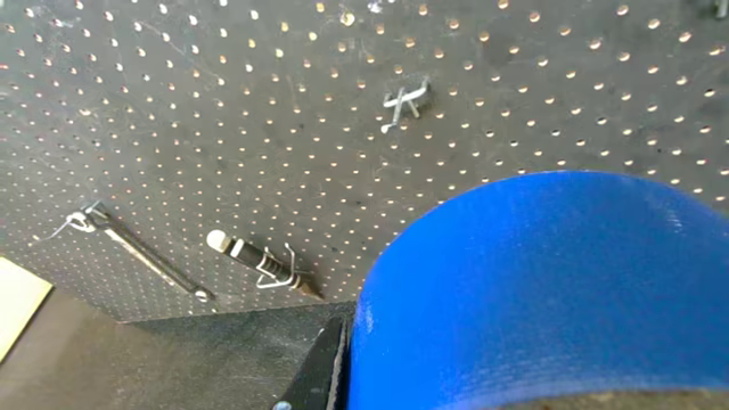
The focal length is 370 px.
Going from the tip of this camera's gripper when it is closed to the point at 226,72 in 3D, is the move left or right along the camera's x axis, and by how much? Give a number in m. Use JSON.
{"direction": "left", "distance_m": 0.090}

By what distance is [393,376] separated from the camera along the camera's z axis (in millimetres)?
63

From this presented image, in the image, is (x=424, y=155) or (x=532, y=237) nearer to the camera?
(x=532, y=237)

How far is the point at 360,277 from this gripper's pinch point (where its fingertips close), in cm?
31.3

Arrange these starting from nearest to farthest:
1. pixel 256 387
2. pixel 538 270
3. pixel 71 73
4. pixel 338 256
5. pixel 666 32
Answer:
pixel 538 270
pixel 666 32
pixel 71 73
pixel 338 256
pixel 256 387

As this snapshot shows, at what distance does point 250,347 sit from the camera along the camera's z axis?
0.485m

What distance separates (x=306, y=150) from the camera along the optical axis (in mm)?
286

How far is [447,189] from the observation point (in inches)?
11.41

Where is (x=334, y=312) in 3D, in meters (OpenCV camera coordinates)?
(-0.034, 0.126, 0.451)

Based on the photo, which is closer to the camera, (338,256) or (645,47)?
(645,47)

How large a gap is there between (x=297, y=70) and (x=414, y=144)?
92mm

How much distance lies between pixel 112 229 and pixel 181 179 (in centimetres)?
14.1

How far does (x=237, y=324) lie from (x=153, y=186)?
0.834 ft

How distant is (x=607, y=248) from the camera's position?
0.061 m

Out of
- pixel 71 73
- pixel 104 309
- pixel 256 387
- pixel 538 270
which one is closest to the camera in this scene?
pixel 538 270

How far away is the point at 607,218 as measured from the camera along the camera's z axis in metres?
0.066

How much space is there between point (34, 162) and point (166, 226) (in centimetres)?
13.0

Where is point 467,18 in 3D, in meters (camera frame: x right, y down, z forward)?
(0.055, -0.099, 0.194)

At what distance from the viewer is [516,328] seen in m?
0.055

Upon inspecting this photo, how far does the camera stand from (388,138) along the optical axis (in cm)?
26.3

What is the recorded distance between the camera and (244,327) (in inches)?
20.17

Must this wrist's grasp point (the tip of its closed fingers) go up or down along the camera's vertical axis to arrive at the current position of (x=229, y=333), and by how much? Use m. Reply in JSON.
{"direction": "down", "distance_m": 0.144}

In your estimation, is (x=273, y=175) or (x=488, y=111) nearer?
(x=488, y=111)

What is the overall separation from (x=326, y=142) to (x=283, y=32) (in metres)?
0.084

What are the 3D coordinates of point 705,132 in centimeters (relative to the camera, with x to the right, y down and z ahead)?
(20.3, -4.5, 21.9)

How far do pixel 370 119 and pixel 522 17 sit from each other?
0.106 m

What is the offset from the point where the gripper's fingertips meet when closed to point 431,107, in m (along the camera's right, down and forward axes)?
(0.044, -0.095, 0.139)
